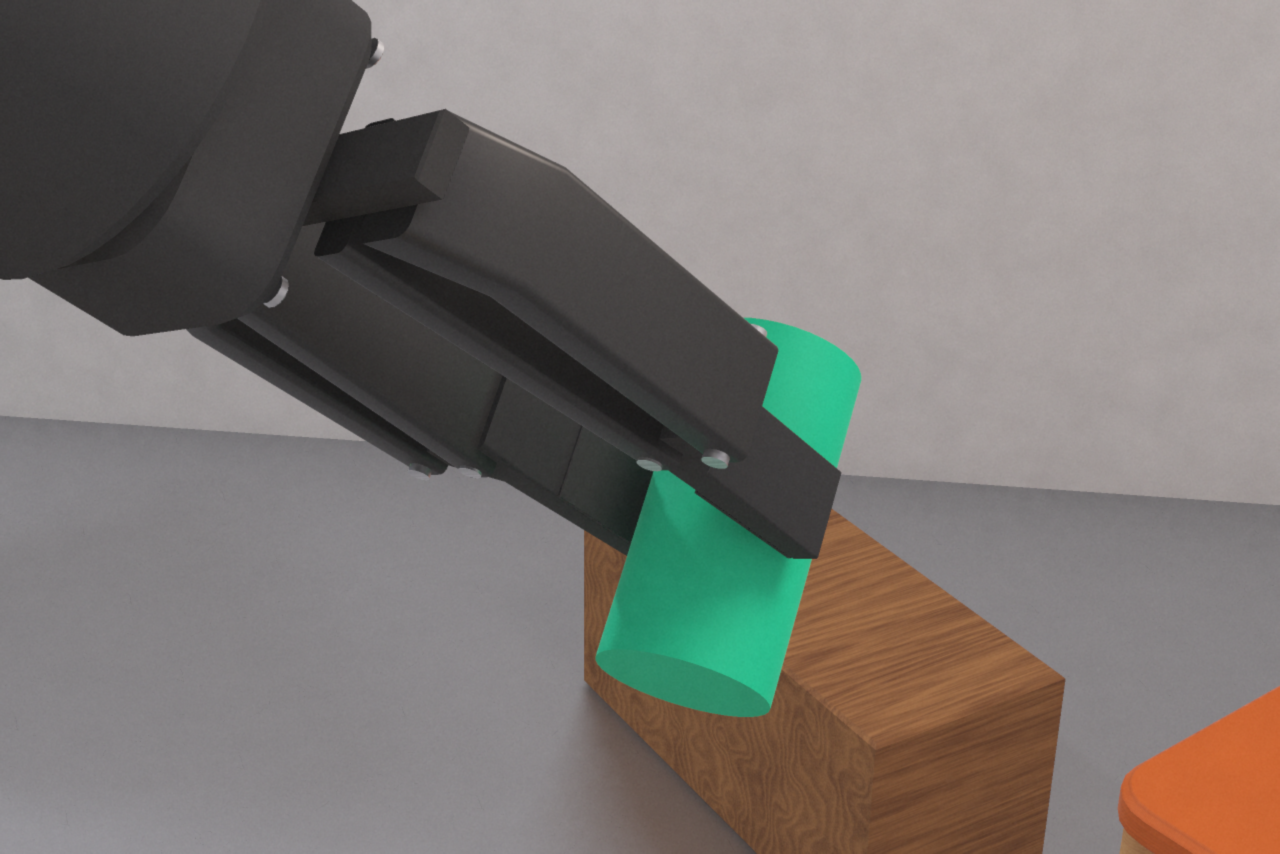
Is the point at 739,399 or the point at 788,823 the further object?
the point at 788,823

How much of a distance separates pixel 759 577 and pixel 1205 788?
3.267 feet

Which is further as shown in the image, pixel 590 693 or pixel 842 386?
pixel 590 693

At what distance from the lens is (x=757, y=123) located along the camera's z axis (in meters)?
2.417

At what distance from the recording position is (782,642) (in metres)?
0.372

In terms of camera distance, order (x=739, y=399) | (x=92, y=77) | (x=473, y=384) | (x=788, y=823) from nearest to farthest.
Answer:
(x=92, y=77) → (x=739, y=399) → (x=473, y=384) → (x=788, y=823)

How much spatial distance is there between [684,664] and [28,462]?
240.9 cm

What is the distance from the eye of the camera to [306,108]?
11.45 inches

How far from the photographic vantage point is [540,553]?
2.430 metres

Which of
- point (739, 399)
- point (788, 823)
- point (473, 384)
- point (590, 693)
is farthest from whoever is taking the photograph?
point (590, 693)

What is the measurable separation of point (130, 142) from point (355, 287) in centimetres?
8.5

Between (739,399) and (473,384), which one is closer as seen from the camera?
(739,399)

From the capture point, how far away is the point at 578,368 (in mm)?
323

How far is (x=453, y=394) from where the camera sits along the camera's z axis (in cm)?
36.2

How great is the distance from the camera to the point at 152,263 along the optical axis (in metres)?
0.277

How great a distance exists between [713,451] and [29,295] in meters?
2.481

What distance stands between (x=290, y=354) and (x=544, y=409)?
0.186 ft

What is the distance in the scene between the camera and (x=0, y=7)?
0.246 meters

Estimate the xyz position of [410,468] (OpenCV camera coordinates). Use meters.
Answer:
(-0.044, 0.008, 0.379)

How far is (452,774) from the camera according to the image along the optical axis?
2032 mm

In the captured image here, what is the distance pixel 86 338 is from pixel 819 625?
127.2 centimetres

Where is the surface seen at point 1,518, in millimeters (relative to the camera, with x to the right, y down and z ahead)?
(-809, 116, 2491)

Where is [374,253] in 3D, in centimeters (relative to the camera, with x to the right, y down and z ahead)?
(-4.0, -2.6, 29.7)
